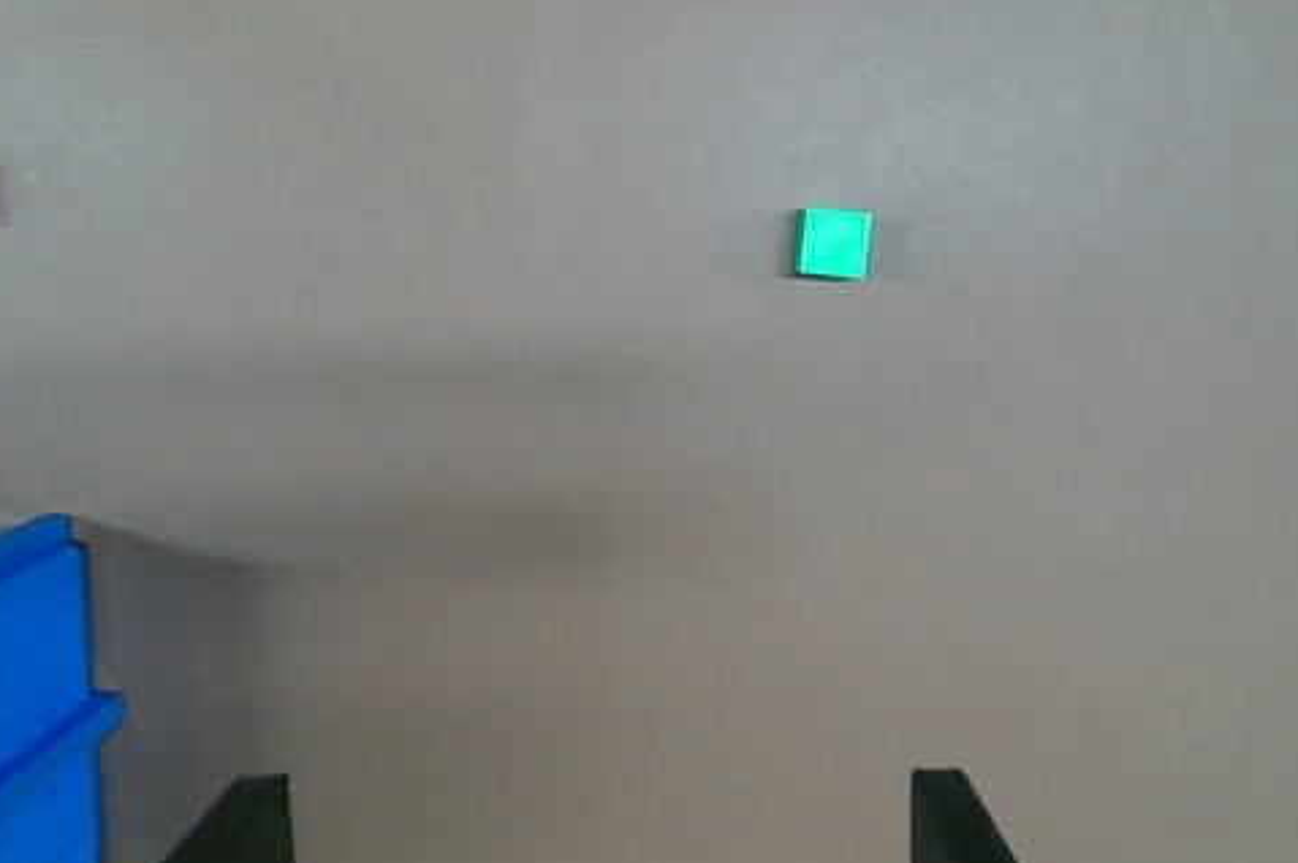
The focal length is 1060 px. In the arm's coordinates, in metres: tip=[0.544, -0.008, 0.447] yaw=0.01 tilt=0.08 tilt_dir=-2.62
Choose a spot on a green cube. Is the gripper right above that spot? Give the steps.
Green cube: at (832, 234)
Going straight down, the gripper lands at: (699, 391)
Gap right in the picture ≈ 0.073 m
Gap up in the picture ≈ 0.088 m
Picture right, in the arm's axes = (cos(yaw), sin(yaw)) = (cos(0.01), sin(0.01)) = (1.000, 0.010)
Picture up, in the arm's axes = (-sin(yaw), cos(yaw)) = (-0.010, 1.000)
Move = gap right * picture right + gap up * picture up = 0.073 * (1.000, 0.010) + 0.088 * (-0.010, 1.000) = (0.072, 0.089) m
Goal = tip + move = (0.544, -0.008) + (0.072, 0.089) = (0.616, 0.081) m
Length of the move = sqrt(0.072^2 + 0.089^2) = 0.114 m
Lined up (within 0.02 m)? 0.114 >= 0.02, so no
